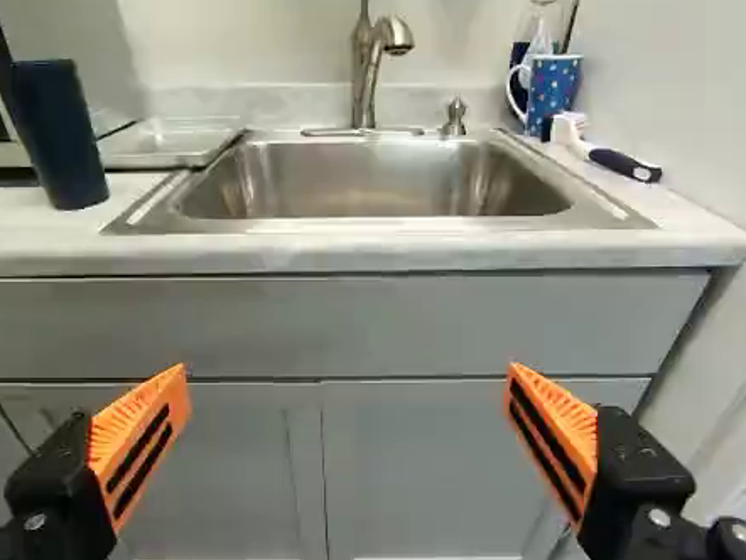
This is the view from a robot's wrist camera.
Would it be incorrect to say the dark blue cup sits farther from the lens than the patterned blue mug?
Yes.
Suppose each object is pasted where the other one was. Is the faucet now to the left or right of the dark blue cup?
Left.
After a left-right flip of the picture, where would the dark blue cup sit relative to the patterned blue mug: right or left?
Right.
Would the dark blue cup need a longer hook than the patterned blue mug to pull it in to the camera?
No.
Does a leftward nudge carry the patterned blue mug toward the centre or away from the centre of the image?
Toward the centre.
